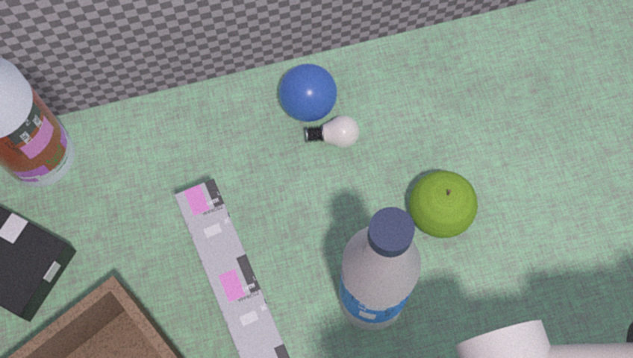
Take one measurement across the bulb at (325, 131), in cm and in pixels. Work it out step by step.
Actual size ~ 5.1 cm
Edge pixels: (305, 131), (358, 131)
Size in pixels = 358 - 305 = 53 px
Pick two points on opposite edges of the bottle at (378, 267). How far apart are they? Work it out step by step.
Actual size ~ 5.8 cm
Edge pixels: (342, 264), (419, 272)
Size in pixels = sqrt((419 - 342)**2 + (272 - 264)**2) = 77 px
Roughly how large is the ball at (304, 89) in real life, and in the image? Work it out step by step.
Actual size ~ 5.5 cm
Edge pixels: (287, 72), (328, 113)
Size in pixels = sqrt((328 - 287)**2 + (113 - 72)**2) = 58 px
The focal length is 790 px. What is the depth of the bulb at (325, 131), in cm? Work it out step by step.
Distance = focal length * actual size / size in pixels = 790 * 5.1 / 53 = 76.0 cm
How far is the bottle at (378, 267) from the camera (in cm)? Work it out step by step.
Distance = focal length * actual size / size in pixels = 790 * 5.8 / 77 = 59.5 cm
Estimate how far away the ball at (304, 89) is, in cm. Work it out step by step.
Distance = focal length * actual size / size in pixels = 790 * 5.5 / 58 = 74.9 cm
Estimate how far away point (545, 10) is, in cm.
83.1
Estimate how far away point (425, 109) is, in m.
0.79
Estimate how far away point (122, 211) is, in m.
0.76
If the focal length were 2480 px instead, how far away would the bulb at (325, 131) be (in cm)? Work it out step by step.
Distance = focal length * actual size / size in pixels = 2480 * 5.1 / 53 = 238.6 cm
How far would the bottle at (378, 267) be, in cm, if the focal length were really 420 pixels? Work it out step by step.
Distance = focal length * actual size / size in pixels = 420 * 5.8 / 77 = 31.6 cm
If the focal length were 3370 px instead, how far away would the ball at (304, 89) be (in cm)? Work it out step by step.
Distance = focal length * actual size / size in pixels = 3370 * 5.5 / 58 = 319.6 cm
